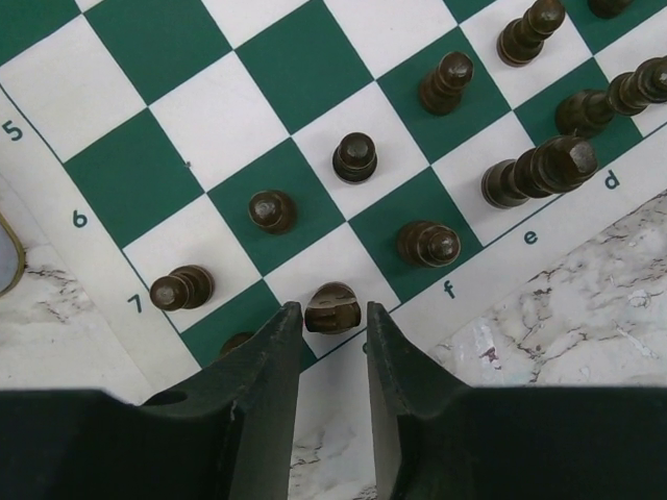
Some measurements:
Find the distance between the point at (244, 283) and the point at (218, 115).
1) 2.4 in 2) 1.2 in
1
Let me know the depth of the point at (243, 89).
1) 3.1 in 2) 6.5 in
2
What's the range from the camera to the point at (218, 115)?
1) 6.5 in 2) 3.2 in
1
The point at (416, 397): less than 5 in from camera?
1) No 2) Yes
2
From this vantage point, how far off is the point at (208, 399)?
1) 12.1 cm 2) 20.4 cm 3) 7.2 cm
3
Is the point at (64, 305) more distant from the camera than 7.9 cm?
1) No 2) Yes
2
